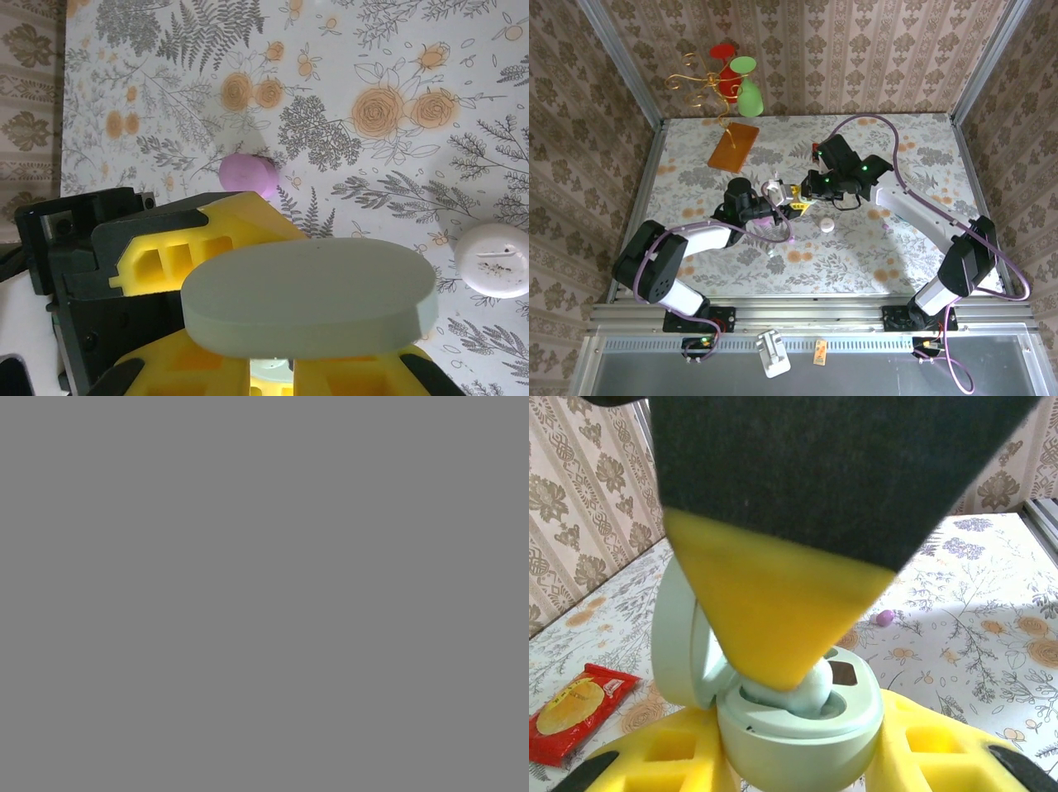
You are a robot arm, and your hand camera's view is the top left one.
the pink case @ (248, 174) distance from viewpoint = 299 mm
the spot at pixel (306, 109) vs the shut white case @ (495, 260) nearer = the shut white case @ (495, 260)
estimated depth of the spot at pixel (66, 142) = 525 mm
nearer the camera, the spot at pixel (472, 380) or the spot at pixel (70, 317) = the spot at pixel (70, 317)
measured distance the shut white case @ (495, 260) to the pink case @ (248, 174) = 199 mm
